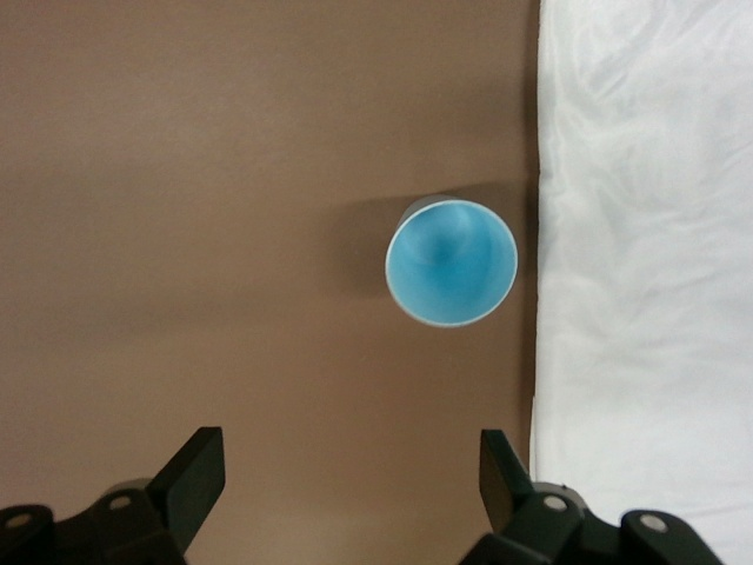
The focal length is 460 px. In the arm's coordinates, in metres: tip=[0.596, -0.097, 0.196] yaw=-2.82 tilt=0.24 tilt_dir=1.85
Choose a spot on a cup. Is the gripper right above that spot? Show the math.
Cup: pixel (452, 261)
Going straight down, the gripper lands at: (369, 283)
Offset right in the image ≈ 0.063 m
Offset up in the image ≈ 0.018 m
Image right, in the arm's axes = (cos(yaw), sin(yaw)) = (cos(-2.82), sin(-2.82)) = (-0.949, -0.316)
Image up, in the arm's axes = (-sin(yaw), cos(yaw)) = (0.316, -0.949)
Move = offset right × image right + offset up × image up = 0.063 × (-0.949, -0.316) + 0.018 × (0.316, -0.949) = (-0.054, -0.037) m
Goal = tip + move = (0.596, -0.097) + (-0.054, -0.037) = (0.542, -0.134) m
Distance to move = √((-0.054)² + (-0.037)²) = 0.065 m
Lined up (within 0.02 m)? 0.065 ≥ 0.02, so no
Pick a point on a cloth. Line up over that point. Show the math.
Cloth: pixel (646, 296)
Going straight down, the gripper lands at: (369, 283)
Offset right in the image ≈ 0.215 m
Offset up in the image ≈ -0.010 m
Image right, in the arm's axes = (cos(yaw), sin(yaw)) = (cos(-2.82), sin(-2.82)) = (-0.949, -0.316)
Image up, in the arm's axes = (-sin(yaw), cos(yaw)) = (0.316, -0.949)
Move = offset right × image right + offset up × image up = 0.215 × (-0.949, -0.316) + (-0.010) × (0.316, -0.949) = (-0.207, -0.058) m
Goal = tip + move = (0.596, -0.097) + (-0.207, -0.058) = (0.389, -0.155) m
Distance to move = √((-0.207)² + (-0.058)²) = 0.215 m
Lined up before the move (within 0.02 m)? 0.215 ≥ 0.02, so no
